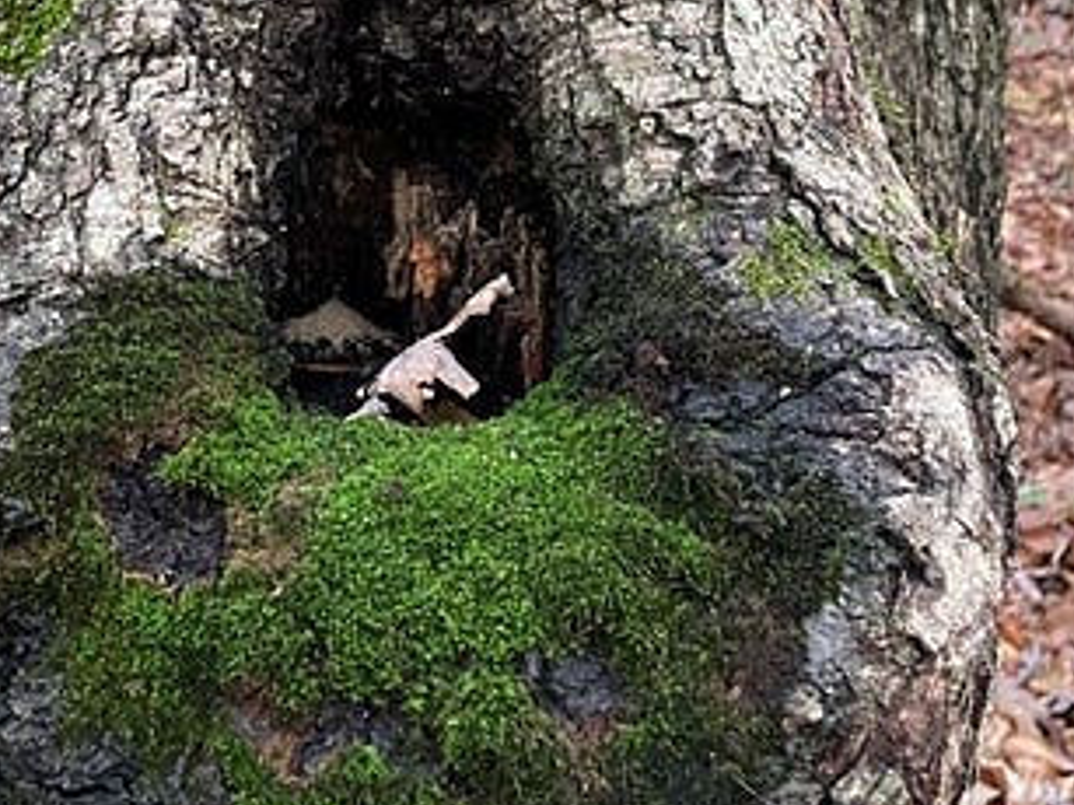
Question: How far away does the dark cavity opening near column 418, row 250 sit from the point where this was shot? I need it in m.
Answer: 0.792

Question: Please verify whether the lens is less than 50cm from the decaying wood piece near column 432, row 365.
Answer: Nope.

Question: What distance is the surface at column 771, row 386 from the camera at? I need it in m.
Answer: 0.654

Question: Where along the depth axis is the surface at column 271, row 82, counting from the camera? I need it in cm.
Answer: 73.3

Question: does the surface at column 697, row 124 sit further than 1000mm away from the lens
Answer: Nope.

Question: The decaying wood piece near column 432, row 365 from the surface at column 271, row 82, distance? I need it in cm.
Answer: 9.7

